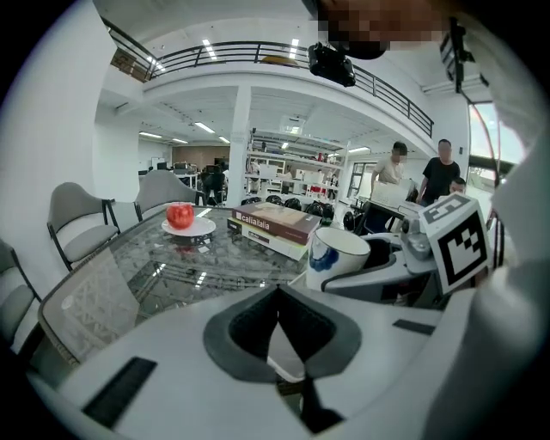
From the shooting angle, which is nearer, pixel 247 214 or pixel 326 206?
pixel 247 214

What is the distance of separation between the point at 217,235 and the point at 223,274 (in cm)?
14.8

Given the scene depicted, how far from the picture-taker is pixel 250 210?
14.39 inches

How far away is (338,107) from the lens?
1917mm

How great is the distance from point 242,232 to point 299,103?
3.401 metres

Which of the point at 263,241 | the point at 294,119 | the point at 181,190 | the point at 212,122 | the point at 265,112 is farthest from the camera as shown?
the point at 212,122

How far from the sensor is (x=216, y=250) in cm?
28.7

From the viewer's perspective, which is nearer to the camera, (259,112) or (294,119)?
(294,119)

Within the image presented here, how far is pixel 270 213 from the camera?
0.367 m

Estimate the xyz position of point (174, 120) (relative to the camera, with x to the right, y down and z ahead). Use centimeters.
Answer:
(-342.2, -339.7, 308.1)

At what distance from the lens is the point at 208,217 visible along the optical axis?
17.61 inches

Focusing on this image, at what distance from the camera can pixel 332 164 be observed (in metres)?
2.337

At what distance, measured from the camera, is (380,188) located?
41.07 inches

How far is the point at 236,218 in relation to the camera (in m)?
0.369

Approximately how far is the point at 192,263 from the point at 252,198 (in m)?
1.748

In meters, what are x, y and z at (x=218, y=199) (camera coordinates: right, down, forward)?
(-1.254, -0.456, 2.705)

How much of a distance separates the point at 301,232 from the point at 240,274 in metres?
0.154

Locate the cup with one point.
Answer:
(338, 255)
